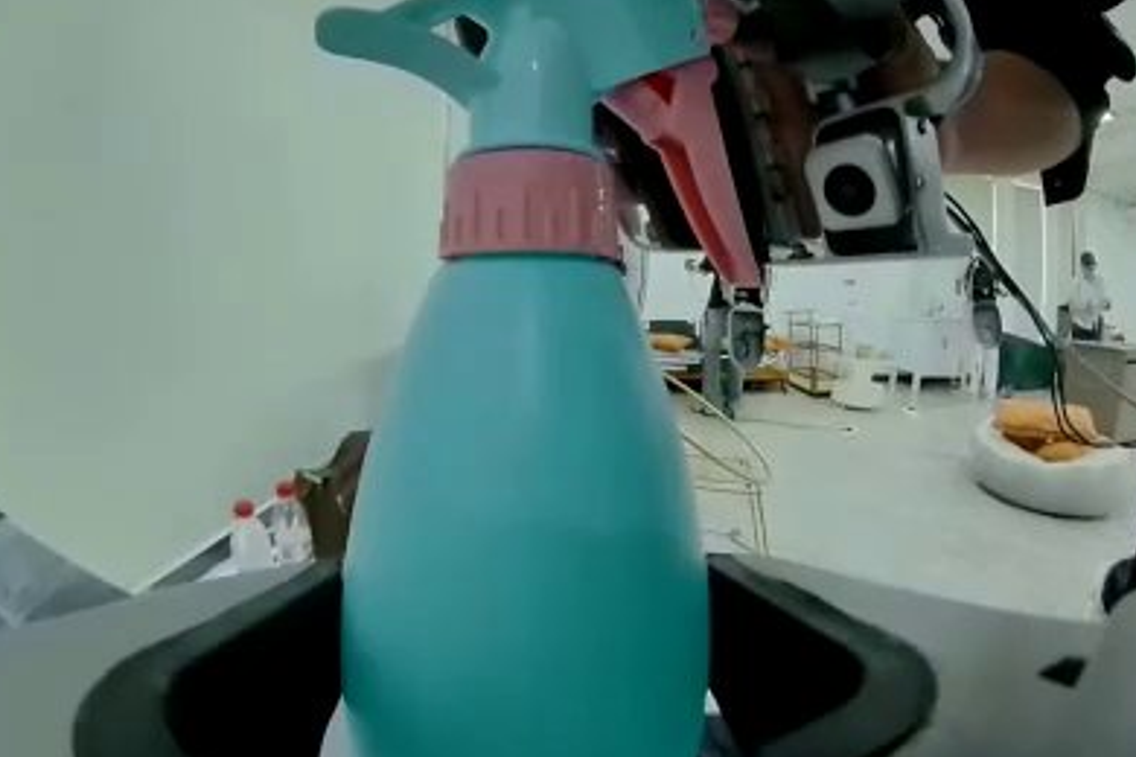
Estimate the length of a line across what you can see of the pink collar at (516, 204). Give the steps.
True size ~ 3.8 cm
Edges: (447, 202), (619, 208)
Apparent size = sqrt((619 - 447)**2 + (208 - 202)**2) = 172 px
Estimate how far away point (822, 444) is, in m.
2.753
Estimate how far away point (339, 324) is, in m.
1.103
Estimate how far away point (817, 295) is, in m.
4.093
